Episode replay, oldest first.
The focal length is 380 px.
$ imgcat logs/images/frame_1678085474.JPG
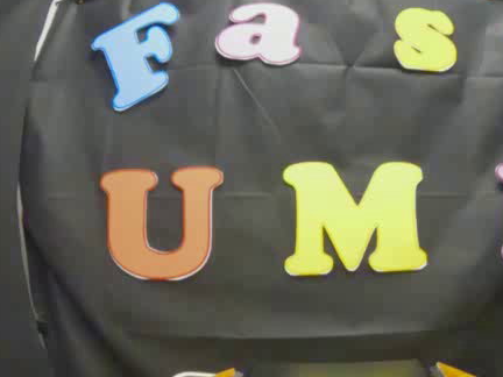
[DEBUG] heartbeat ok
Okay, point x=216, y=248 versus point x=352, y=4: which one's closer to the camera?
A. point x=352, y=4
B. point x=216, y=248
B
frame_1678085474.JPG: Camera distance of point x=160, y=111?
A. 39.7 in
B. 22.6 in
A
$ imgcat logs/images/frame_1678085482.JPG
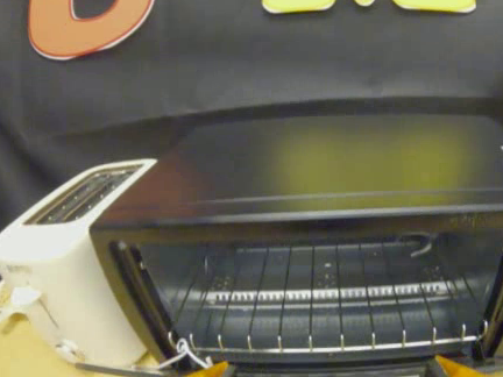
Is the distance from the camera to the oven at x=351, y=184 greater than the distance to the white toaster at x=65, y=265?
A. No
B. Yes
A
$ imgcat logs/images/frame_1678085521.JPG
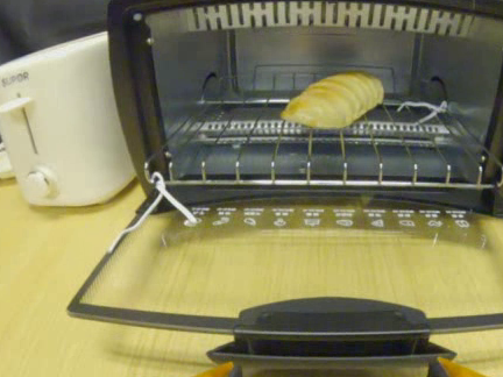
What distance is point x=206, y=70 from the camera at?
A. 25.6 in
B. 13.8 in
B
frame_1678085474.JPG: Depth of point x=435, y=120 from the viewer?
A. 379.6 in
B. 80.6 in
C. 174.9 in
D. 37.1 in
D
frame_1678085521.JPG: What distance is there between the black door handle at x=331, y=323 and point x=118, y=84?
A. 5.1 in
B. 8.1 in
B
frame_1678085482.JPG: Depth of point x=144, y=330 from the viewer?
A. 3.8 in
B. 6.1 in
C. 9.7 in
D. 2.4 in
C
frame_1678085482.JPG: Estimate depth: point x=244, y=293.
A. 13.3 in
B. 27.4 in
A
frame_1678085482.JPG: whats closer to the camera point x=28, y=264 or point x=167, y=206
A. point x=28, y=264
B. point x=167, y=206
B
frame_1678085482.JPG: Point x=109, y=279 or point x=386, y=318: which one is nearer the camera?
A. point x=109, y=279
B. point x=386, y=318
A
